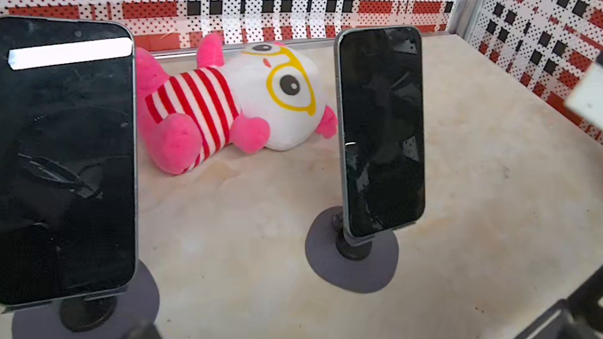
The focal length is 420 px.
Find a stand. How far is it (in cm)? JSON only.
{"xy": [354, 263], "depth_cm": 36.0}
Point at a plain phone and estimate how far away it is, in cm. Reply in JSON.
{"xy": [378, 55], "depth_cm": 30.1}
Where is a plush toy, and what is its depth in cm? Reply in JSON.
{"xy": [251, 101], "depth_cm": 39.8}
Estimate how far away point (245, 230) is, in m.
0.362
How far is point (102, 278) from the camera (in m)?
0.241
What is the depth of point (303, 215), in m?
0.388
